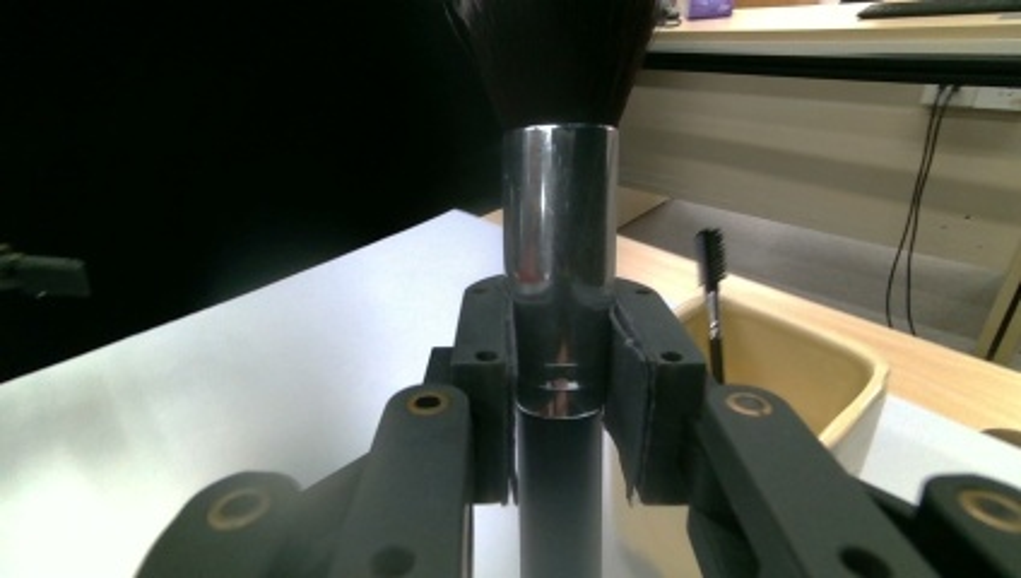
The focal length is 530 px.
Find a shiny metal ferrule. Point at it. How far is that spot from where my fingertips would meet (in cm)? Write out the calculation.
Where the fingertips would meet: at (551, 318), depth ≈ 11.2 cm
Shiny metal ferrule: at (557, 155), depth ≈ 7.3 cm
Forward = object depth − fingertip depth = 7.3 − 11.2 = -3.9 cm
Right of the fingertips ≈ -0.2 cm
Down from the fingertips ≈ -2.5 cm
Straight-line distance = √(forward² + right² + down²) = √((-3.9)² + (-0.2)² + (-2.5)²) = 4.6 cm
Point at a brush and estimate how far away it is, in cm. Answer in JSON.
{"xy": [711, 254], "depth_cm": 22.6}
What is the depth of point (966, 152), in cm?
108.6
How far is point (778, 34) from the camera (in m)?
1.16
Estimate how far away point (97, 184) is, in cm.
70.4
